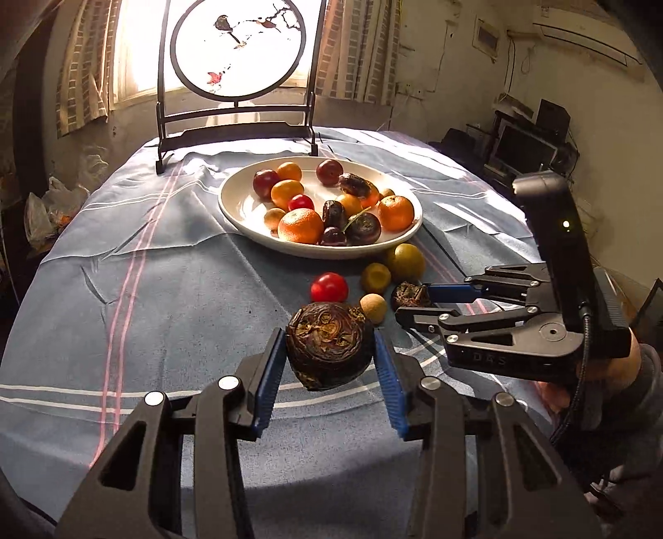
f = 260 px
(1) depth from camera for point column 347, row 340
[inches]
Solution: 4.4
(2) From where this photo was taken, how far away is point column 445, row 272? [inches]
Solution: 10.6
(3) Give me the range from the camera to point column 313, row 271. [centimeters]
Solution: 24.0
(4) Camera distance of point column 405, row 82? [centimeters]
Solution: 110.1
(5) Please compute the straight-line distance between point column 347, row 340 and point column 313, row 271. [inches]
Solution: 5.3
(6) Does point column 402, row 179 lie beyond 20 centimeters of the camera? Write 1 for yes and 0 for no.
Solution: 1
